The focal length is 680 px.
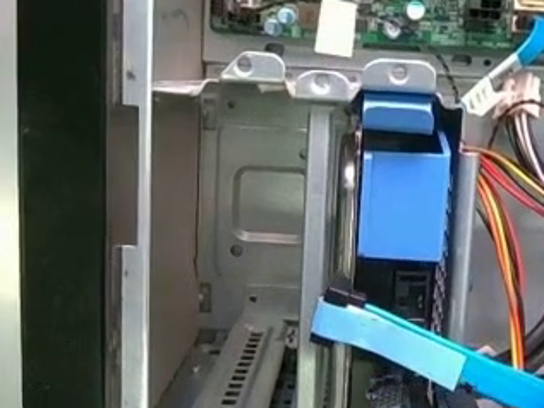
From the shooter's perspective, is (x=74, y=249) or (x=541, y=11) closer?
(x=74, y=249)

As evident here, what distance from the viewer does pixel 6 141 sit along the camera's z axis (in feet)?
1.15

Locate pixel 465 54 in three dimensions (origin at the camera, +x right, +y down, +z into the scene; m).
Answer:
(0.088, -0.068, 0.298)

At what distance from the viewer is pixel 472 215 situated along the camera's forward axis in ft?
0.58

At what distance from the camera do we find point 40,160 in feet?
0.52

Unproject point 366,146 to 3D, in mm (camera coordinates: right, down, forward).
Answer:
(23, -14, 166)

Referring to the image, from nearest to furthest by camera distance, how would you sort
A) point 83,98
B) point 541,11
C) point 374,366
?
point 83,98, point 374,366, point 541,11

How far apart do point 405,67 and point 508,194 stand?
17.5 centimetres

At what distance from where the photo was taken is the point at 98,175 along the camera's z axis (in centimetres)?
15.6

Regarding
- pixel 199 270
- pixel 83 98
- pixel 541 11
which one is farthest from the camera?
pixel 199 270

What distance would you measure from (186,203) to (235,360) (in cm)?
7.1

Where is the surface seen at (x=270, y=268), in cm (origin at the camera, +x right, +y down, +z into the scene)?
(0.0, 3.1, 34.0)

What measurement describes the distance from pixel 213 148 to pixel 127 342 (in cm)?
17.4

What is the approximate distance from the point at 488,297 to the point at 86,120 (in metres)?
0.23

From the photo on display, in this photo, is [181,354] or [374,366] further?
[181,354]

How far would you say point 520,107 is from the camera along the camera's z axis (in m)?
0.29

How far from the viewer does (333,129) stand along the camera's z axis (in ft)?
0.57

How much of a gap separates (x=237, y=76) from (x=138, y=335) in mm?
66

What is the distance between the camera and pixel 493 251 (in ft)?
1.04

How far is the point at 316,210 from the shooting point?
0.17 m

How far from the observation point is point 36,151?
157 millimetres

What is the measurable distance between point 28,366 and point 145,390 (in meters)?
0.03

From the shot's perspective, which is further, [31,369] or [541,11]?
[541,11]
